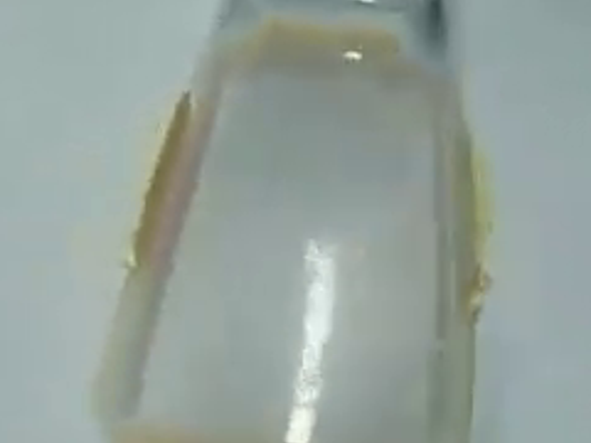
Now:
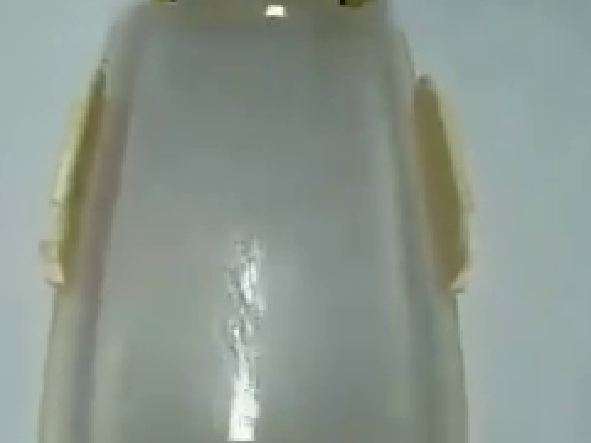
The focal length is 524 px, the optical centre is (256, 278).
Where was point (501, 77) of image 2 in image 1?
[553, 148]
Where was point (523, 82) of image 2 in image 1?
[574, 153]
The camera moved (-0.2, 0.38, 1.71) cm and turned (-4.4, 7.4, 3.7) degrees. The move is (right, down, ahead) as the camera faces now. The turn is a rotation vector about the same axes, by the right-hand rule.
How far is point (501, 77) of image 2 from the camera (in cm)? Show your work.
Same point in image 1: (553, 148)
Lens distortion: too large to triangulate
Depth by eye ≈ 18.0 cm
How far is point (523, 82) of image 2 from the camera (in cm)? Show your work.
Same point in image 1: (574, 153)
Lens distortion: too large to triangulate
Depth by eye ≈ 18.0 cm
